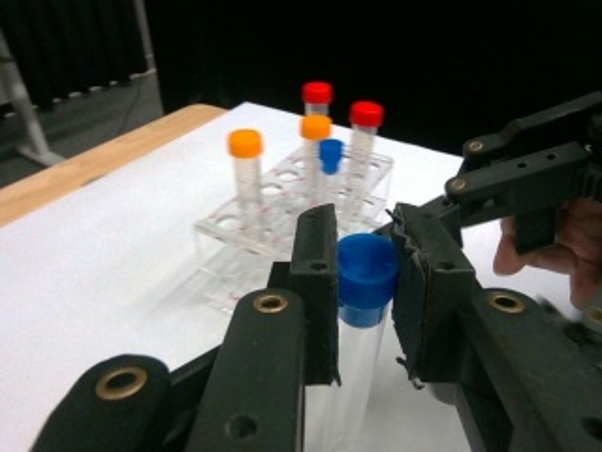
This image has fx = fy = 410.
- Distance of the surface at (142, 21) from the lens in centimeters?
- 239.9cm.
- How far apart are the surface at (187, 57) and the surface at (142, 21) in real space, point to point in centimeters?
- 128.6cm.
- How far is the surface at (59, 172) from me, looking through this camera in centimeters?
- 48.8cm.
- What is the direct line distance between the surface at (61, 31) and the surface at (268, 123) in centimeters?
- 200.0cm.
